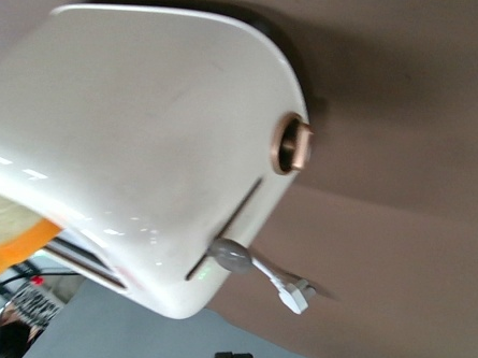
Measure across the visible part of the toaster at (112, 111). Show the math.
Actual size: about 20.5 cm
Endpoints: (17, 45), (267, 218)
Size in pixels = sqrt((267 - 17)^2 + (218 - 45)^2) = 304 px
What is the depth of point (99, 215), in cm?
18.7
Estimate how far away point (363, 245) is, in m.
0.388
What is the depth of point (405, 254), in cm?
36.5
